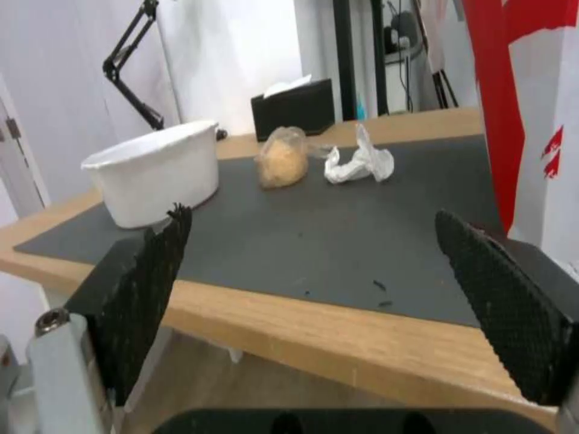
[request] Is the white bowl at (153, 172) in excess of 100 centimeters from the lens?
1) No
2) Yes
[reply] 1
[request] Please estimate how far the white bowl at (153, 172) lies from pixel (52, 68).
1) 42.1 centimeters
2) 91.8 centimeters
[reply] 2
[request] How much distance separates the camera from the crumpled white tissue at (360, 163)?
1) 29.8 centimeters
2) 44.2 centimeters
[reply] 2
[request] How far does pixel (545, 22) sit from the crumpled white tissue at (360, 163)?
1) 47.0 centimeters
2) 27.6 centimeters
[reply] 2
[request] quick q: the dark grey mat at (337, 229) farther from cam than pixel (351, 67)?
1) No
2) Yes
[reply] 1
[request] Which is closer: pixel (545, 22), pixel (376, 264)?
1) pixel (545, 22)
2) pixel (376, 264)
[reply] 1
